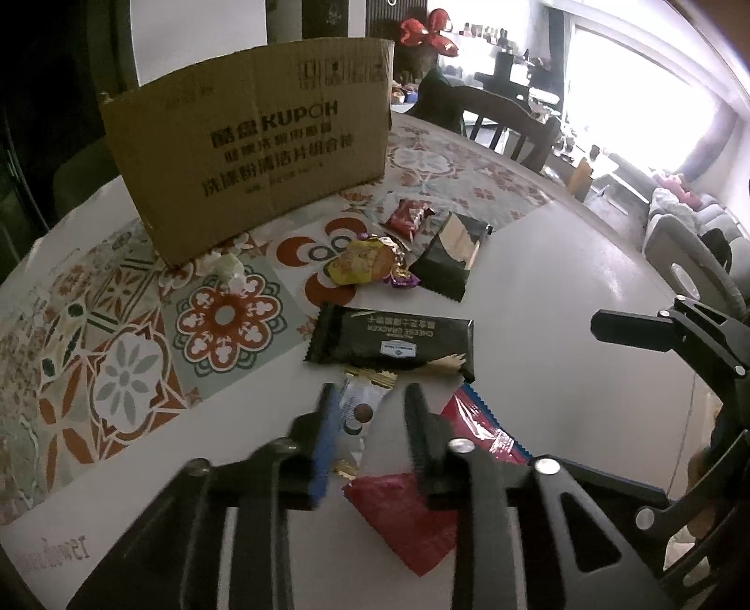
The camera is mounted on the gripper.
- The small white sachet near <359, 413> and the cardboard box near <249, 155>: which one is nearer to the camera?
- The small white sachet
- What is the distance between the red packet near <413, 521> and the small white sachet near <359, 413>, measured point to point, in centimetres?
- 6.0 cm
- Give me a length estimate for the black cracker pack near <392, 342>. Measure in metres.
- 0.090 m
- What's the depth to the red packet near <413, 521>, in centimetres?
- 9.6 cm
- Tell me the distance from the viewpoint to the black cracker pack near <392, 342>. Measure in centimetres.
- 15.2 cm
